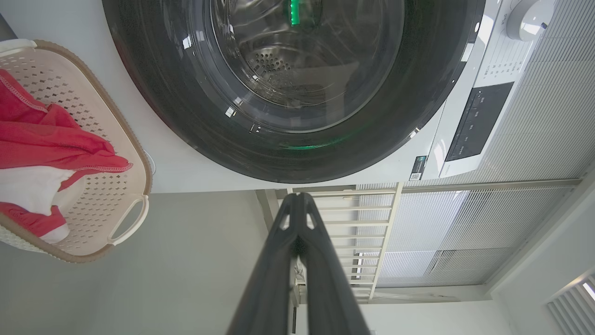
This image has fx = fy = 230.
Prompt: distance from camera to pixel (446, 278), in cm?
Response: 225.0 centimetres

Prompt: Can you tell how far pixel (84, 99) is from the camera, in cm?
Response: 35.2 centimetres

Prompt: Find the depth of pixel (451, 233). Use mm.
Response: 1867 millimetres

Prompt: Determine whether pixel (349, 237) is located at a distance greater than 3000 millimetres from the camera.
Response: Nope

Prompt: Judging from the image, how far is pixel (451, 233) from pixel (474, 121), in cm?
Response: 188.5 centimetres

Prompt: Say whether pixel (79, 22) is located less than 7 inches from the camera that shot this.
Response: Nope

